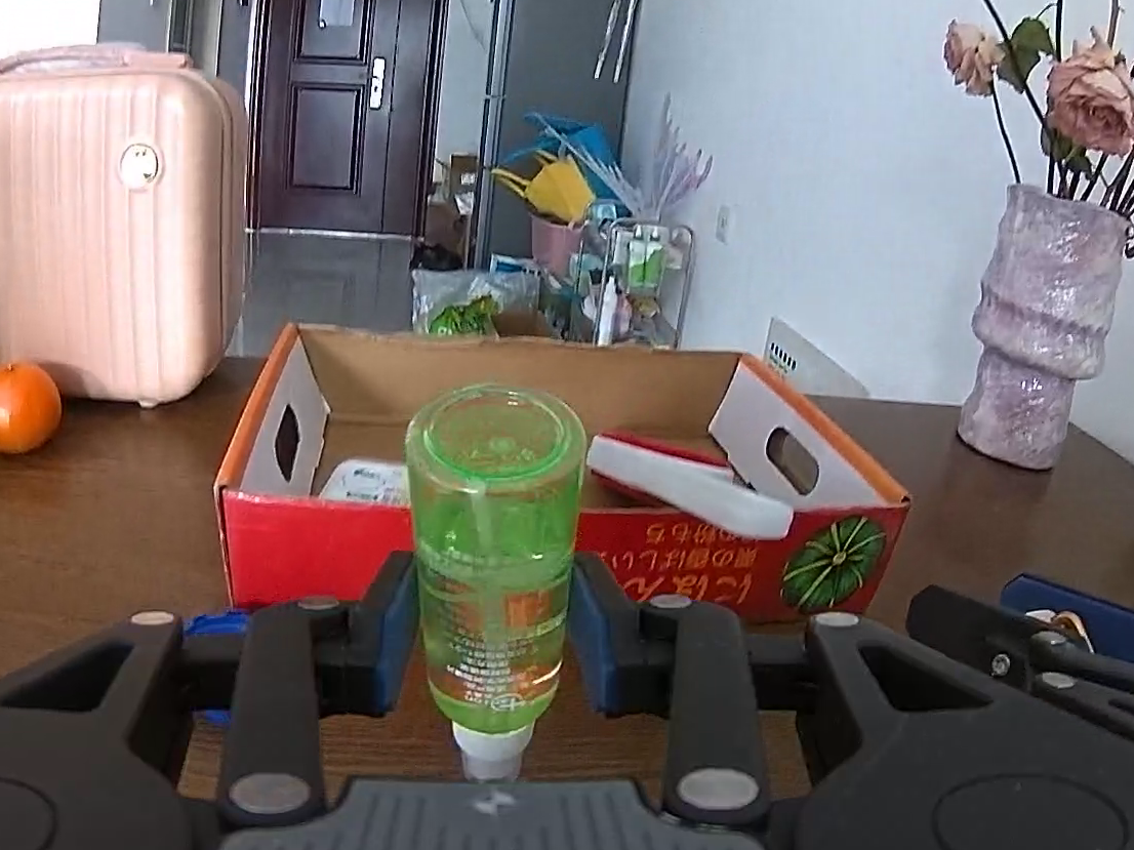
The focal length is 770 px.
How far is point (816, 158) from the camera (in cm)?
141.2
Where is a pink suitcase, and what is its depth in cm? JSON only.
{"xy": [99, 162], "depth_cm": 42.8}
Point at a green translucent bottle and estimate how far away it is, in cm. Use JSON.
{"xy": [492, 458], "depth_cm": 12.1}
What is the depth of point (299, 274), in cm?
381.2
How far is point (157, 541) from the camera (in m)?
0.369
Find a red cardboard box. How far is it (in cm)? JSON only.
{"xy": [333, 394], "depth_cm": 51.9}
